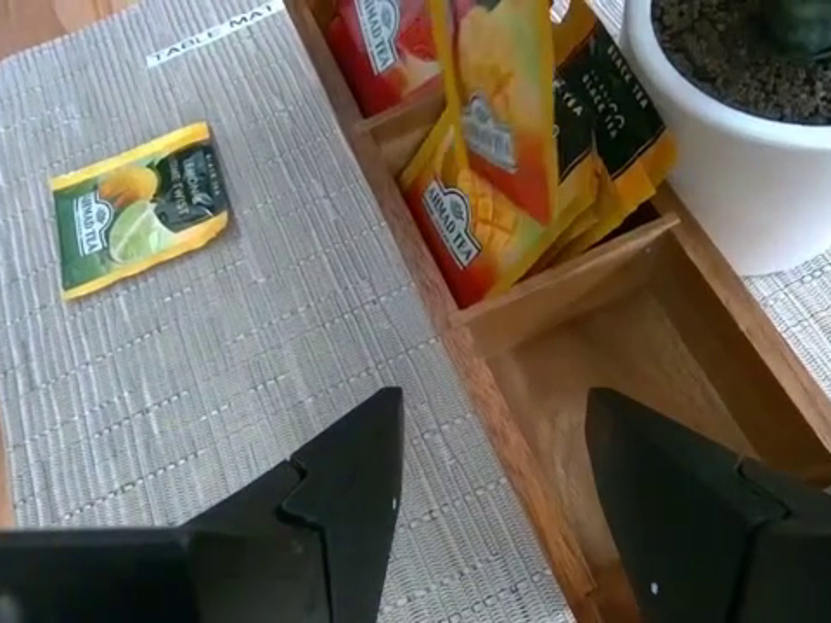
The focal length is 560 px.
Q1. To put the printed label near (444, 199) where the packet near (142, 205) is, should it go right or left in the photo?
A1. Left

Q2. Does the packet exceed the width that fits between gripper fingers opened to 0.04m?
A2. Yes

